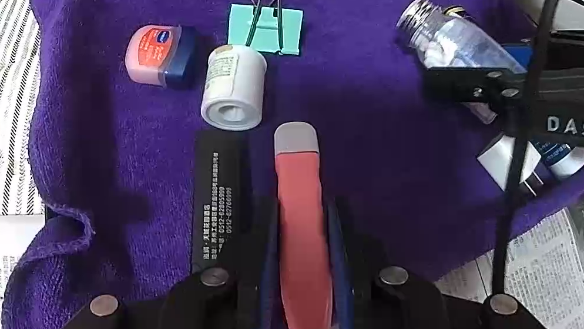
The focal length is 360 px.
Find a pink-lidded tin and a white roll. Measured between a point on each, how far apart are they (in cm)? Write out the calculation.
Pink-lidded tin: at (160, 54), depth ≈ 16.9 cm
White roll: at (234, 89), depth ≈ 15.7 cm
Gap across the image ≈ 4.5 cm
Depth gap = 16.9 - 15.7 = 1.2 cm
Straight-line distance = √(gap across the image² + depth gap²) = √(4.5² + 1.2²) = 4.7 cm
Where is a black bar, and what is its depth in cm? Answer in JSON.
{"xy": [216, 195], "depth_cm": 14.5}
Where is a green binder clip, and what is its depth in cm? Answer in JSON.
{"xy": [269, 27], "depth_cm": 20.1}
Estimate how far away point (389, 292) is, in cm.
7.4
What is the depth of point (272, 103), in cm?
19.1
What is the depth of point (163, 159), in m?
0.161
